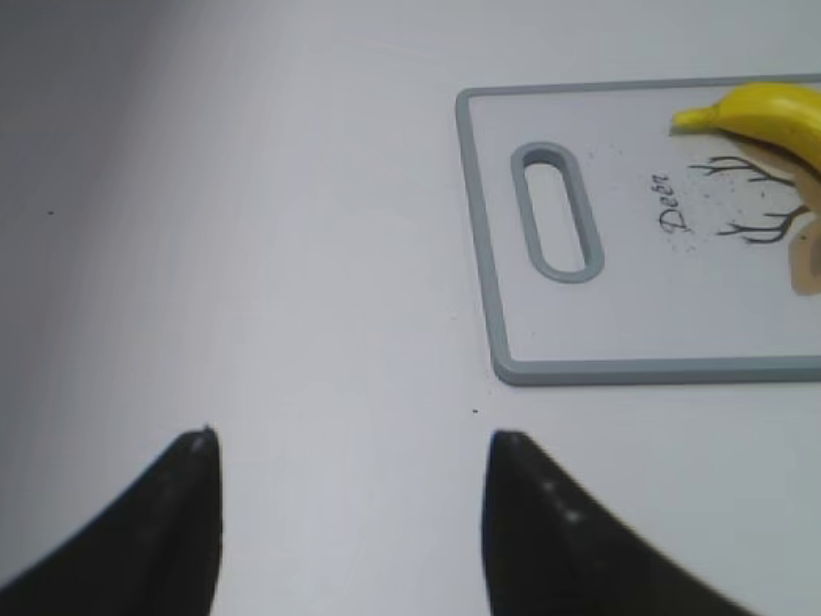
Operator: What's the sideways correction so the jaws line up with the board seen at (680,295)?
Robot: 0.18 m right.
Operator: Depth estimate for the board seen at (680,295), please.
Robot: 0.41 m.
